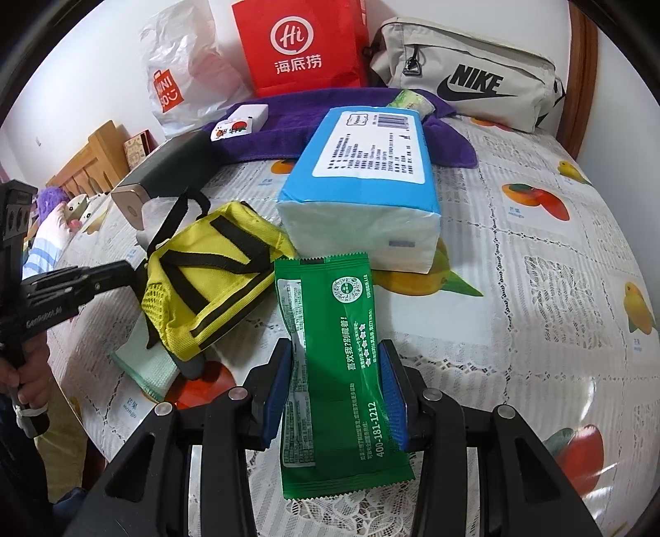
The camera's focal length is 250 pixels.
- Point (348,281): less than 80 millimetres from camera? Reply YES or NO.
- NO.
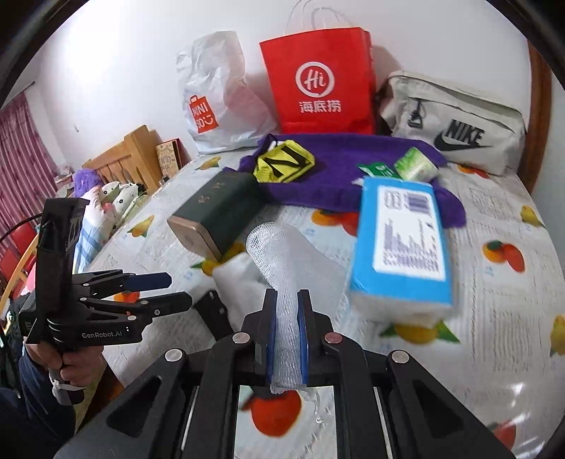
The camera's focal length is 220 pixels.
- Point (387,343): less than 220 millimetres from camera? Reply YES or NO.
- YES.
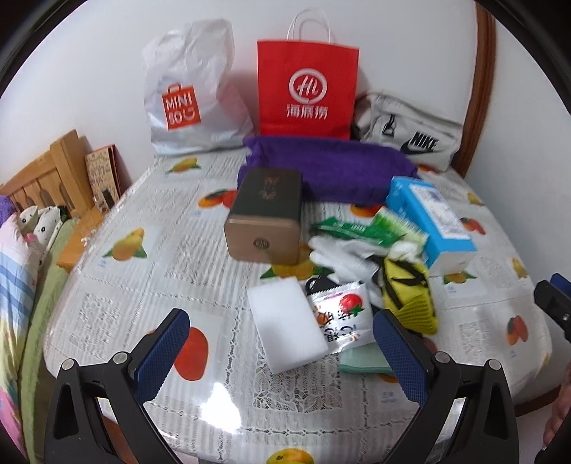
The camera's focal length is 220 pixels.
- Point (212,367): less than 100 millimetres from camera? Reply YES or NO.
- NO.
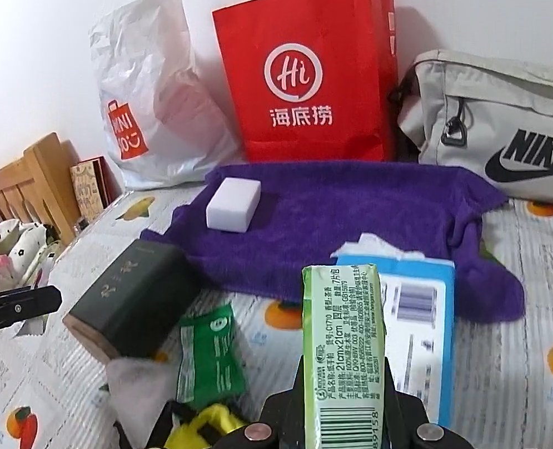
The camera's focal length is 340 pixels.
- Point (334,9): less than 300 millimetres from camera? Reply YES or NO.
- NO.
